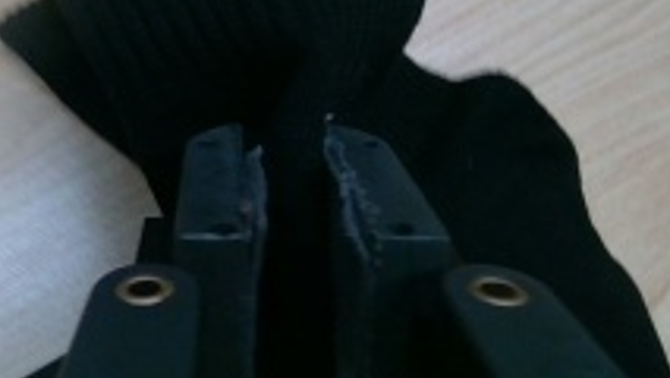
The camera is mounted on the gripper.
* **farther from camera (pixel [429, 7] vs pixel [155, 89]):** pixel [429, 7]
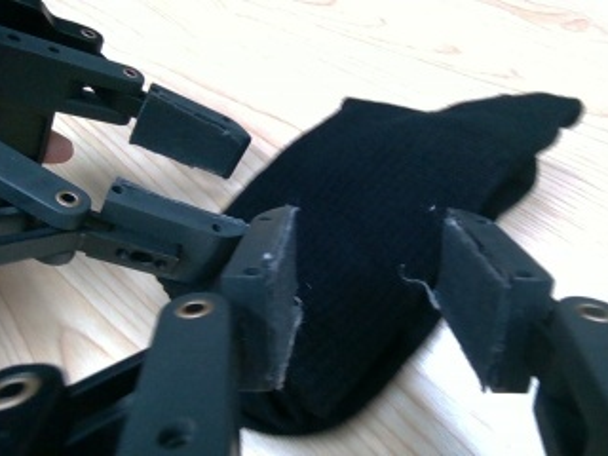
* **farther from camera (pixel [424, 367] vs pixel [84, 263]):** pixel [84, 263]
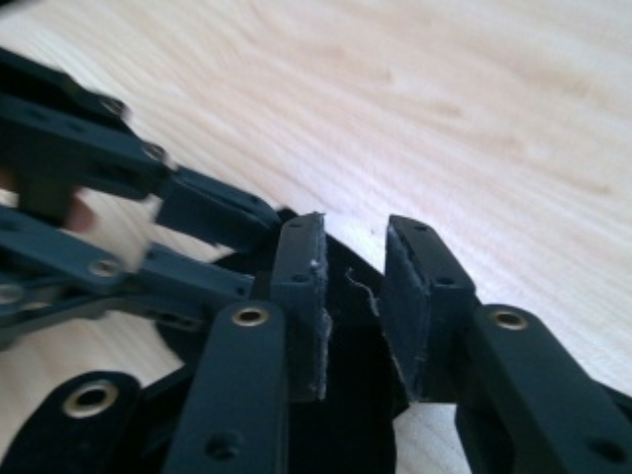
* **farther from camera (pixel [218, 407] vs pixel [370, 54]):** pixel [370, 54]
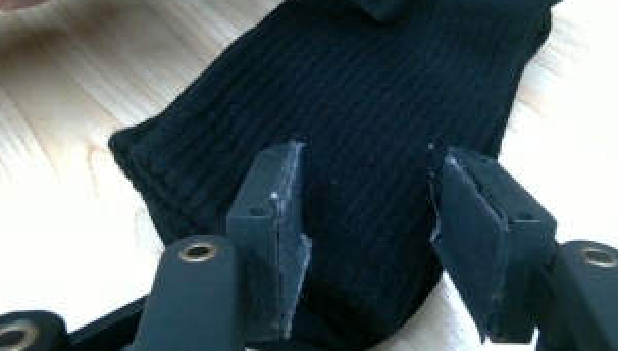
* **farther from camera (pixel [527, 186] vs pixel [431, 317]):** pixel [527, 186]
